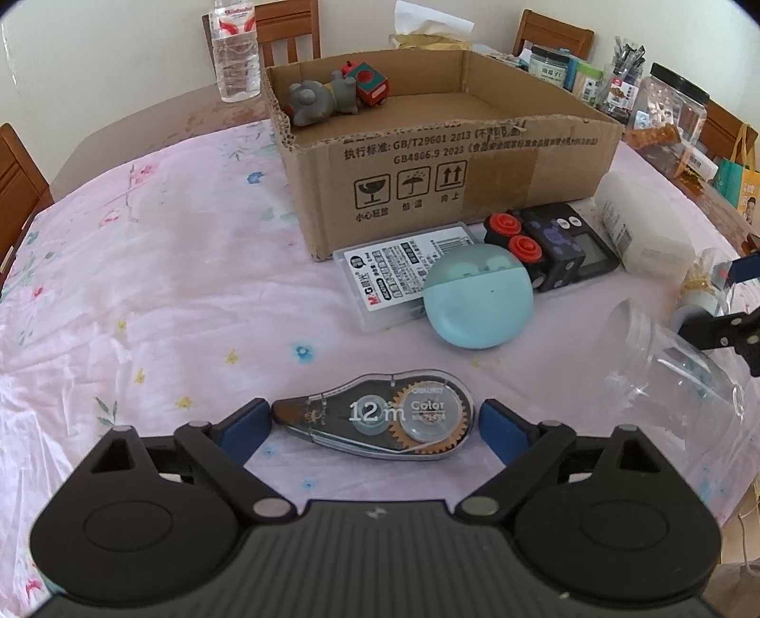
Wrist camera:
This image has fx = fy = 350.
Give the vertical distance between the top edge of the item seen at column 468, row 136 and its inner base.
roughly 0.063 m
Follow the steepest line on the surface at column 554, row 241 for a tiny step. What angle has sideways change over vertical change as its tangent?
roughly 88 degrees
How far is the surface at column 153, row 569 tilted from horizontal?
roughly 42 degrees
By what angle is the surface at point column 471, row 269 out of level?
roughly 9 degrees
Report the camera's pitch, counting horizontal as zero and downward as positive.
roughly 52 degrees
